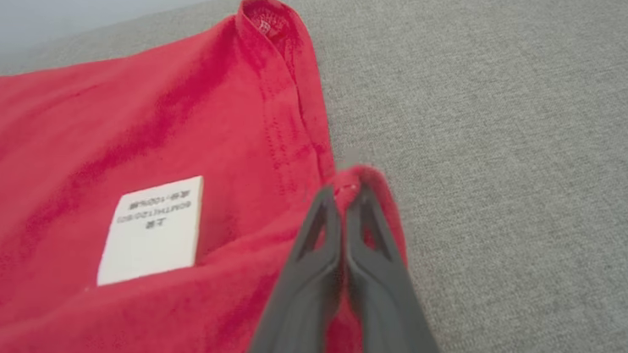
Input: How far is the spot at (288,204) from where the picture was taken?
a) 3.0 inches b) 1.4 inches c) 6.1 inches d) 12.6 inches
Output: c)
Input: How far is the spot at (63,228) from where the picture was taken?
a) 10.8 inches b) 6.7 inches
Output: b)
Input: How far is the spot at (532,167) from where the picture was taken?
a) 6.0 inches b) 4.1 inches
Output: a)
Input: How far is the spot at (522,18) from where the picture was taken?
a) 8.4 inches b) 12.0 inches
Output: a)
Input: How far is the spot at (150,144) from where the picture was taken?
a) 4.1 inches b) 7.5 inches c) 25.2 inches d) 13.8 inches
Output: b)
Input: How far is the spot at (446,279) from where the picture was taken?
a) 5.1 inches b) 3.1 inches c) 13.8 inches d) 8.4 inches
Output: a)
